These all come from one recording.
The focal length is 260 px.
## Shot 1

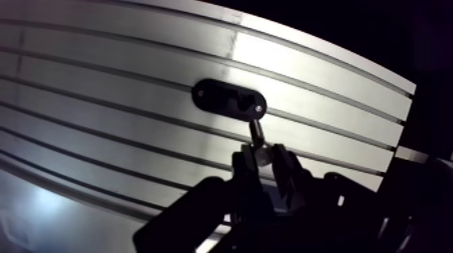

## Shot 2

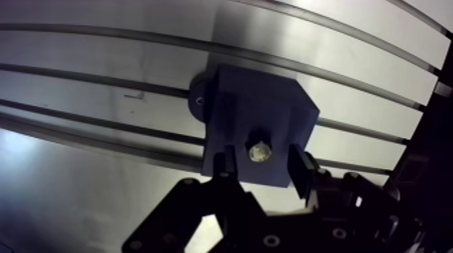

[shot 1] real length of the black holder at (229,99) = 10.6 centimetres
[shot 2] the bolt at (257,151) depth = 17.9 centimetres
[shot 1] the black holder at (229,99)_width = 4.5 centimetres
